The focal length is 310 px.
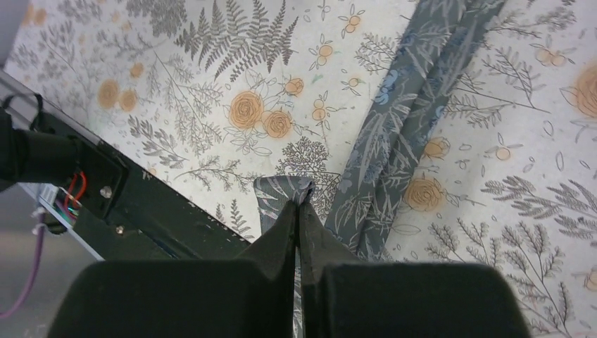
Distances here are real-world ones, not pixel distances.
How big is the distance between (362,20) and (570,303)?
26.9 cm

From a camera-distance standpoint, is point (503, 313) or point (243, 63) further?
point (243, 63)

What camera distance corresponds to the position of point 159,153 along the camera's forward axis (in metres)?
0.35

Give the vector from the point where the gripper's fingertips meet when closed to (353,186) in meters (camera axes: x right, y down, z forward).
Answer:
(0.044, -0.007, 0.104)

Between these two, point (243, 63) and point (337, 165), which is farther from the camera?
point (243, 63)

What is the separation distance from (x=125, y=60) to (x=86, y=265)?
0.869 feet

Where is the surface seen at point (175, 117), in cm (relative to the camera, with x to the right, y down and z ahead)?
(-14.4, -6.3, 34.8)

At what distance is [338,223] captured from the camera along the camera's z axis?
0.26 metres

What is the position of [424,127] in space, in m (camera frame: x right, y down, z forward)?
(0.097, -0.035, 0.241)

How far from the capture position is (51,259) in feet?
1.33

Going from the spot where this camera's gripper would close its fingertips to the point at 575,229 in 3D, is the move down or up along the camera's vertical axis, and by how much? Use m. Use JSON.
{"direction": "down", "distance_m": 0.021}

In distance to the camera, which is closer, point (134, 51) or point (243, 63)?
point (243, 63)

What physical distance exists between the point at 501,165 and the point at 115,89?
1.427 ft

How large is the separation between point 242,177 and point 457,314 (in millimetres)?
288

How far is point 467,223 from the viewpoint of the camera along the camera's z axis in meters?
0.23

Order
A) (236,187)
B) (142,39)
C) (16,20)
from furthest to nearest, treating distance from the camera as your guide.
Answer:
(16,20)
(142,39)
(236,187)

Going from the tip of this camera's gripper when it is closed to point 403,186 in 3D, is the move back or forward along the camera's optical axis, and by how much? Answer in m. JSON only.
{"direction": "forward", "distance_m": 0.098}

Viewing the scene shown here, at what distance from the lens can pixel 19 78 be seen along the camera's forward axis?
0.48 metres

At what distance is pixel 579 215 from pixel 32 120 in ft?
2.06

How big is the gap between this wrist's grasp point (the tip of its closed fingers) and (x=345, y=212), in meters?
0.11

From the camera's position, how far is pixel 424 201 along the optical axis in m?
0.24

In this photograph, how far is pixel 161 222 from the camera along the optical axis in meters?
0.34

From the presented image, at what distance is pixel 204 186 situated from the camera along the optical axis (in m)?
0.33

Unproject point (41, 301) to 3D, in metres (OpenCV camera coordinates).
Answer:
(-0.350, 0.174, 0.406)

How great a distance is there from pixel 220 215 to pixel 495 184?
24.8 centimetres

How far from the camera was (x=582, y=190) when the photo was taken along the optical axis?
207mm

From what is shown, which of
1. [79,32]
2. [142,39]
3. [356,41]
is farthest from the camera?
[79,32]
